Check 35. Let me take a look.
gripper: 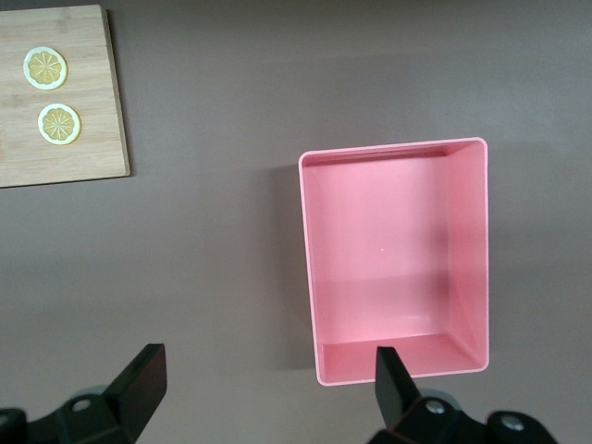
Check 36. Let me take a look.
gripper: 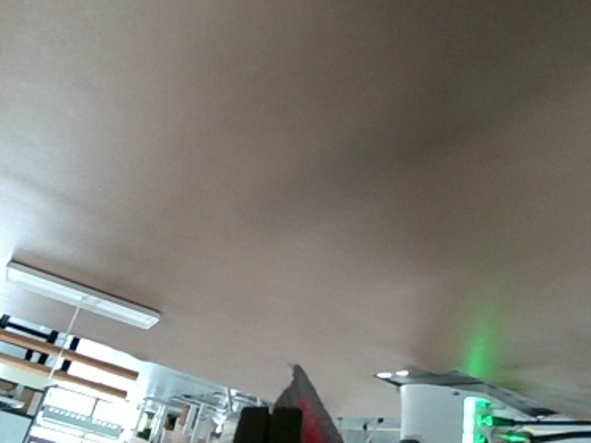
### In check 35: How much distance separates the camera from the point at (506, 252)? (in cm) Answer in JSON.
{"estimate_cm": 57.4}

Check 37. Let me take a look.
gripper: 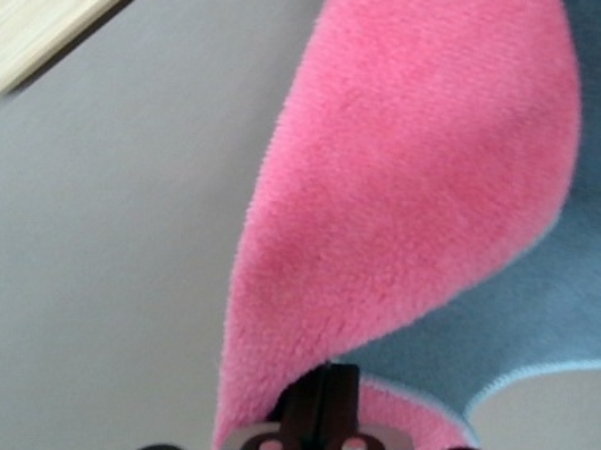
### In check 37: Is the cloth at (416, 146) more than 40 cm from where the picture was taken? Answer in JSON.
{"estimate": false}

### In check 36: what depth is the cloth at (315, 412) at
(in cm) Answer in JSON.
{"estimate_cm": 17.7}

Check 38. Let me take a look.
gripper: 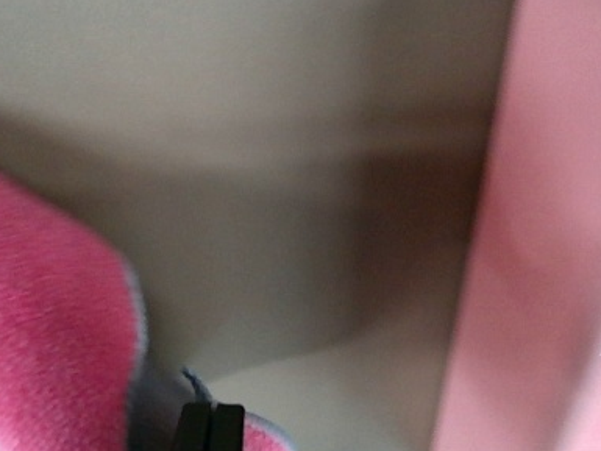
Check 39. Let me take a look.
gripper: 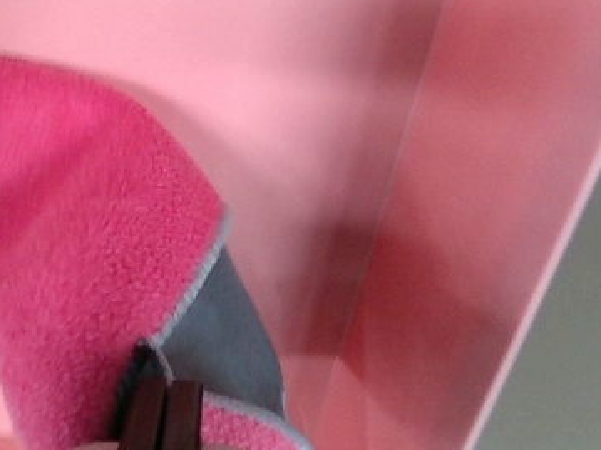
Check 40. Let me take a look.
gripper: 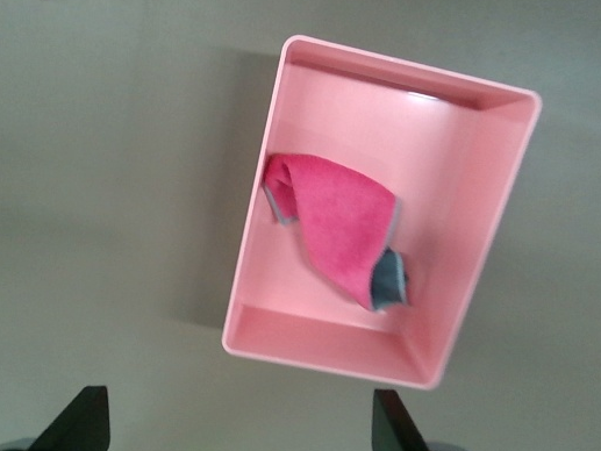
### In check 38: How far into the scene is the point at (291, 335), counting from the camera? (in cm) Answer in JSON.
{"estimate_cm": 28.7}

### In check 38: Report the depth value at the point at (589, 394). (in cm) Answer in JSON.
{"estimate_cm": 18.0}

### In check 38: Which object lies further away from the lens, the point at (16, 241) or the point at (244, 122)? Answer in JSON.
{"estimate": "point at (244, 122)"}

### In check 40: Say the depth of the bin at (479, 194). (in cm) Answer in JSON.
{"estimate_cm": 48.7}

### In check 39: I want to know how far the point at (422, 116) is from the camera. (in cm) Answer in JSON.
{"estimate_cm": 27.5}

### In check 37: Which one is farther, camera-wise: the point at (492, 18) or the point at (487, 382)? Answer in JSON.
{"estimate": "point at (487, 382)"}

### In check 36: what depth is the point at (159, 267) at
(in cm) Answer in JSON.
{"estimate_cm": 76.3}

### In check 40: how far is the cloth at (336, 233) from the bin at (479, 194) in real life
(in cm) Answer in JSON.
{"estimate_cm": 15.6}

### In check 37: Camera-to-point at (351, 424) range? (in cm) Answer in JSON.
{"estimate_cm": 13.3}

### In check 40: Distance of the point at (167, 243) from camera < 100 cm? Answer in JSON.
{"estimate": true}

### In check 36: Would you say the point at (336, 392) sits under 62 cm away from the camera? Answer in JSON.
{"estimate": false}

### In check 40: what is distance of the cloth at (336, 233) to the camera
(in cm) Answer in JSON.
{"estimate_cm": 51.1}

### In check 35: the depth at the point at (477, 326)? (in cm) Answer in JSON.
{"estimate_cm": 51.0}

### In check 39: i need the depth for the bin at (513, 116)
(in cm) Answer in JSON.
{"estimate_cm": 22.2}

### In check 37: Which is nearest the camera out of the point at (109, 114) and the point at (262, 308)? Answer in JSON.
{"estimate": "point at (262, 308)"}

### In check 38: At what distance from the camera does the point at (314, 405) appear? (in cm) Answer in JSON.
{"estimate_cm": 31.9}

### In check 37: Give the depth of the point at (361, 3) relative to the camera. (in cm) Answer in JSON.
{"estimate_cm": 16.1}

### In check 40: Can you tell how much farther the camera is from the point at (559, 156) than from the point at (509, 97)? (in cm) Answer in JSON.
{"estimate_cm": 10.0}

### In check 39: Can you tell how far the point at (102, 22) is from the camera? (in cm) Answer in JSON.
{"estimate_cm": 23.0}

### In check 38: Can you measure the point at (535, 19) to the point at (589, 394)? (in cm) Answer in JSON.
{"estimate_cm": 11.6}

